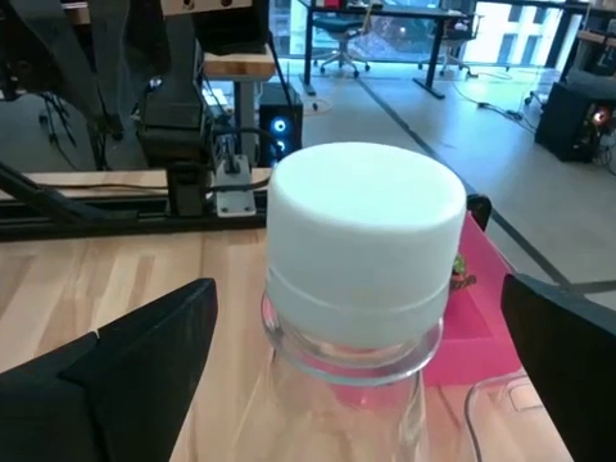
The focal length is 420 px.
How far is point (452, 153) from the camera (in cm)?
312.5
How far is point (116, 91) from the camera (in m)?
0.165
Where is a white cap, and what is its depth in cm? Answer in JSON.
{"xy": [365, 200], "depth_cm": 5.4}
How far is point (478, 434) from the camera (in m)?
0.340
